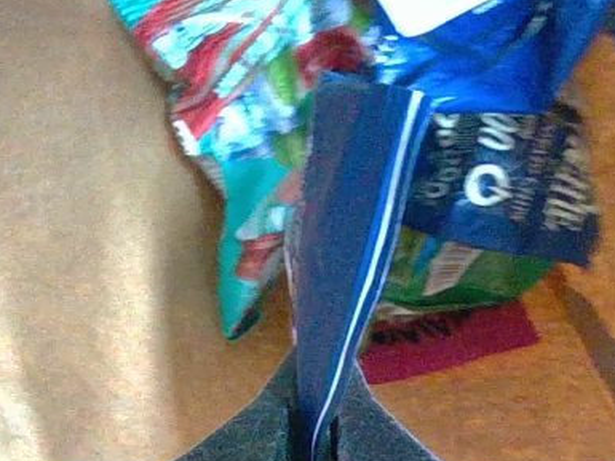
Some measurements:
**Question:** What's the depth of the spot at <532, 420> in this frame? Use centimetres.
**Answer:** Its depth is about 28.3 centimeters.

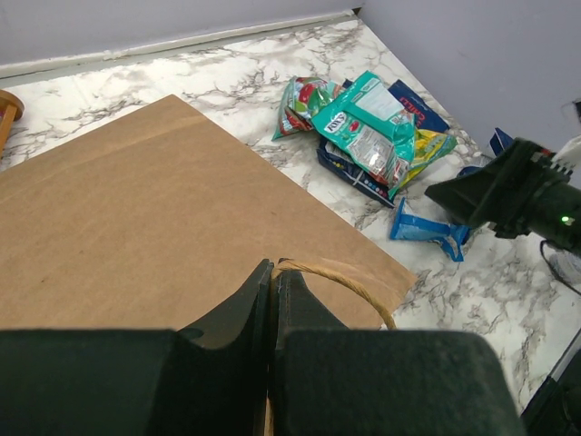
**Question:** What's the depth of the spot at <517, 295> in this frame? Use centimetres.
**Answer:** Its depth is about 53.6 centimeters.

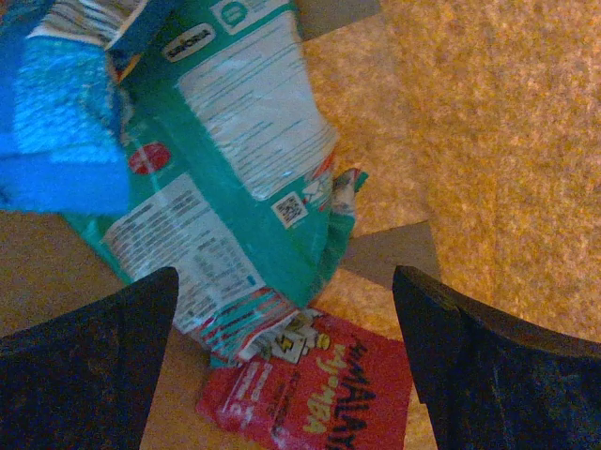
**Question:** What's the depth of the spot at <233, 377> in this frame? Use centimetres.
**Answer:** Its depth is about 19.6 centimeters.

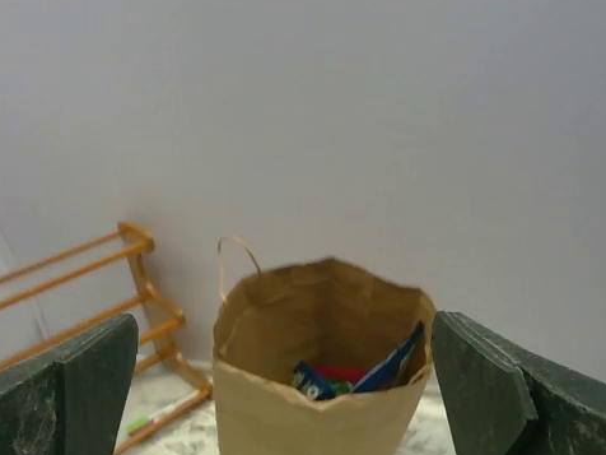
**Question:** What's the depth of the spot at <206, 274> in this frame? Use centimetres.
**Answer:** Its depth is about 88.3 centimeters.

